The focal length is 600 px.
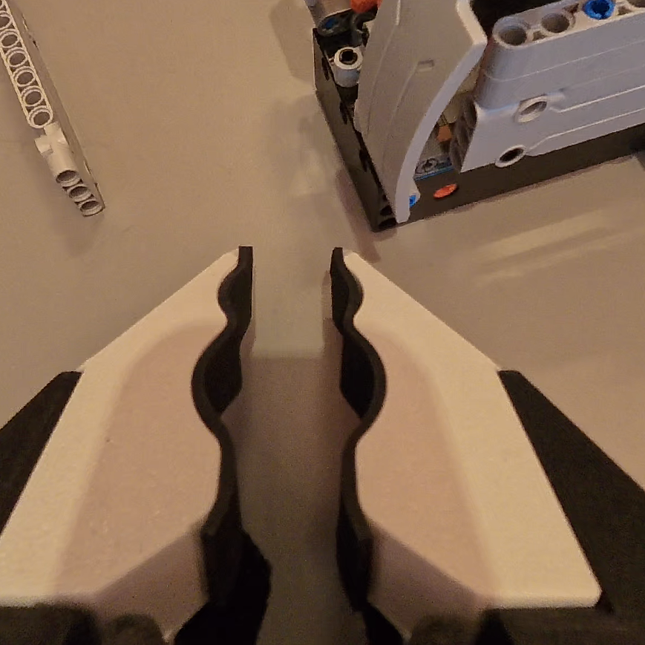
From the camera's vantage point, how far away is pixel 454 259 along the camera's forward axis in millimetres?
172

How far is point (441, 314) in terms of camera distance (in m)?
0.17

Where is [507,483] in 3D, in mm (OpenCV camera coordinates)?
(23, 20, 77)

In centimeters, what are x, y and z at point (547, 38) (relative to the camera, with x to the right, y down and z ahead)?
(3.8, -4.9, 10.4)

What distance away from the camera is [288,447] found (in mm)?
157

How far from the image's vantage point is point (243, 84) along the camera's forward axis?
0.636ft

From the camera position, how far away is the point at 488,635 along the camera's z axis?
0.07 metres

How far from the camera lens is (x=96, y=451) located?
78 millimetres

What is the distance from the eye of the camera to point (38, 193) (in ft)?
0.60

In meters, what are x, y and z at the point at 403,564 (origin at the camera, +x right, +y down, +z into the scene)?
(0.009, 0.028, 0.070)

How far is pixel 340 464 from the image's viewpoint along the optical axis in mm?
155

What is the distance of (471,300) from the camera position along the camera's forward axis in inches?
6.62
